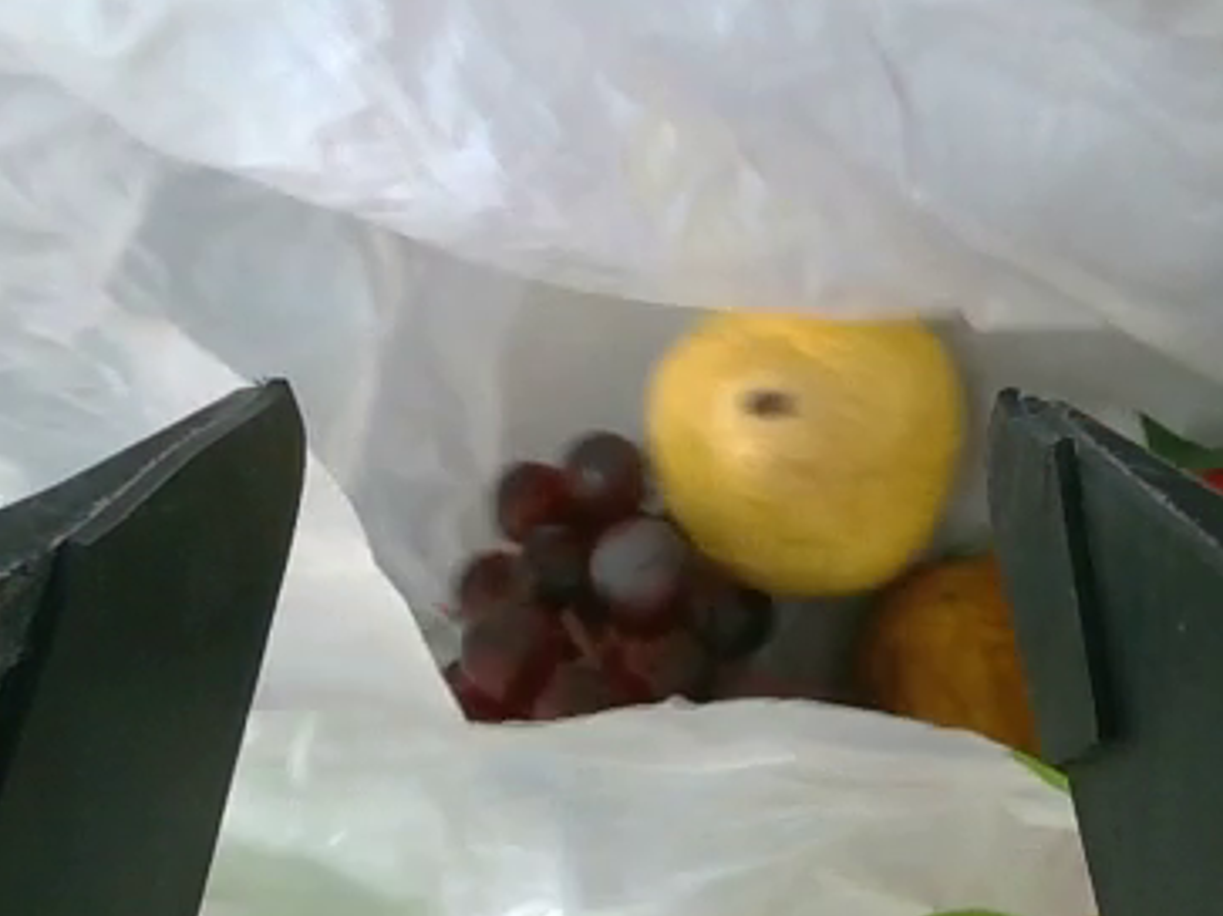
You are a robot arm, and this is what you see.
Input: Tell me if the fruit at pixel (803,432) would slide into a 13 cm opening without touching the sides.
Output: Yes
Input: How far is the fruit at pixel (803,432) from me, looking through this camera?
Output: 26.4 cm
